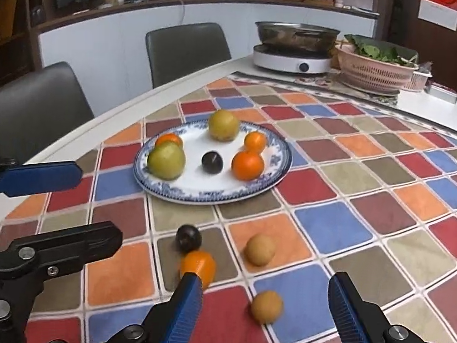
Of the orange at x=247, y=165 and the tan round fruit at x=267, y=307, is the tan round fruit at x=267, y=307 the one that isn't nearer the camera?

no

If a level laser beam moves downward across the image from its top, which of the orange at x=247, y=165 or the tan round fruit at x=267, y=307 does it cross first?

the orange

